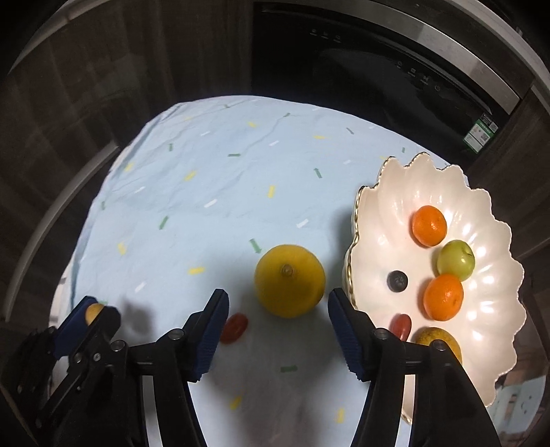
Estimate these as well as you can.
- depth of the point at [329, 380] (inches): 5.9
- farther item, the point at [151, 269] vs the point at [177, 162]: point at [177, 162]
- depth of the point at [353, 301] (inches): 4.6
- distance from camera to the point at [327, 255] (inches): 7.8
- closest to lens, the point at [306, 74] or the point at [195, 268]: point at [195, 268]
